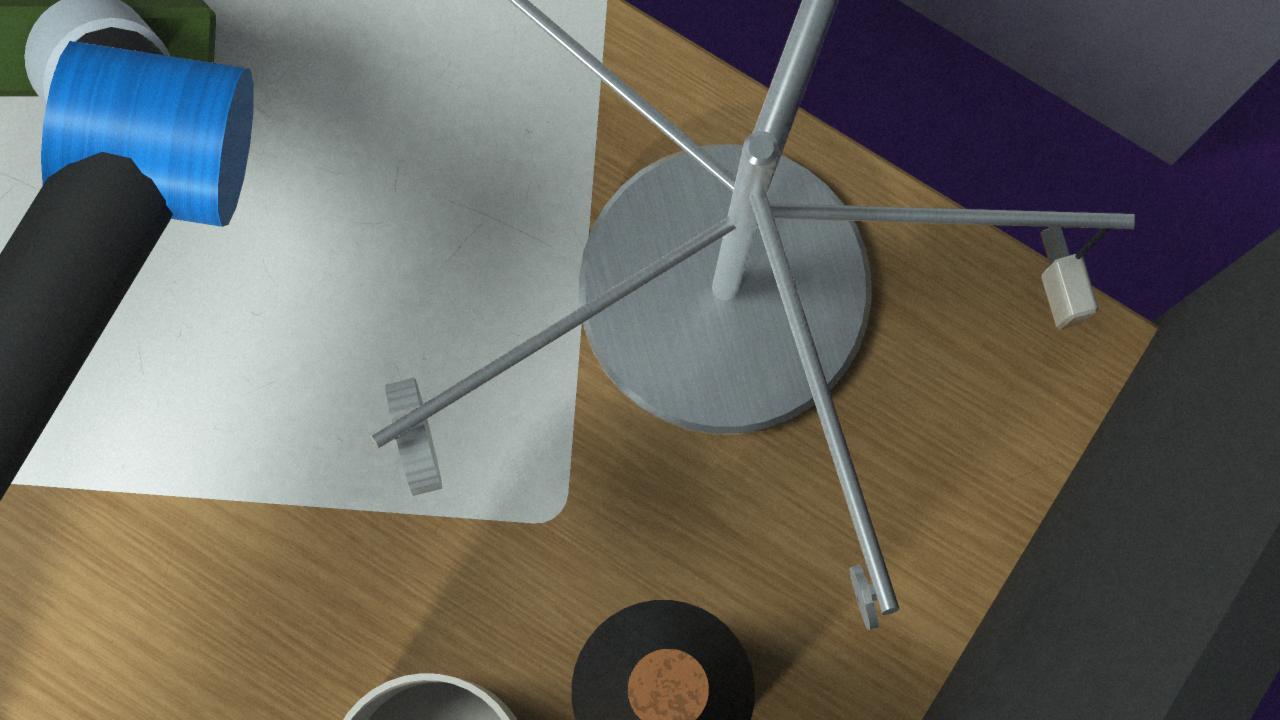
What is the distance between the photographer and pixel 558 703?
1.31 meters

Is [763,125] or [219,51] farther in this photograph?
[219,51]

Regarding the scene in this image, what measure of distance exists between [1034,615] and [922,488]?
19.7 centimetres

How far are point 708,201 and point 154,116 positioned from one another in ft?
1.23

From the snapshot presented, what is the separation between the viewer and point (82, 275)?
1.01 metres

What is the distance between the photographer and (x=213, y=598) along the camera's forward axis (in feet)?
4.31

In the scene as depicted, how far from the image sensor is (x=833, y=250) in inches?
52.09

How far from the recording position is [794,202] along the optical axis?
132.6 centimetres

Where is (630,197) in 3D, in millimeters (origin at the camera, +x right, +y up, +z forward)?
(-5, 79, 1326)

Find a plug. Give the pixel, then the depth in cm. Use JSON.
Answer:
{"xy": [1066, 282], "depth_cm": 119.1}

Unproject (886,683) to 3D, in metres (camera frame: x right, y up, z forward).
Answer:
(0.119, -0.156, 1.310)

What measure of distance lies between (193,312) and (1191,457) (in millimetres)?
552

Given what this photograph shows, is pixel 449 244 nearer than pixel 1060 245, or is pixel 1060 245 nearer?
pixel 1060 245

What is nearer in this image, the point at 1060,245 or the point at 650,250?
the point at 1060,245

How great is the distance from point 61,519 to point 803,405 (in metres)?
0.36

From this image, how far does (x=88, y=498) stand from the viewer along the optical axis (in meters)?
1.32

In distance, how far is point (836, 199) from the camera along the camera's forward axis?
1328 millimetres

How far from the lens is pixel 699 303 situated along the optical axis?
131.9 centimetres
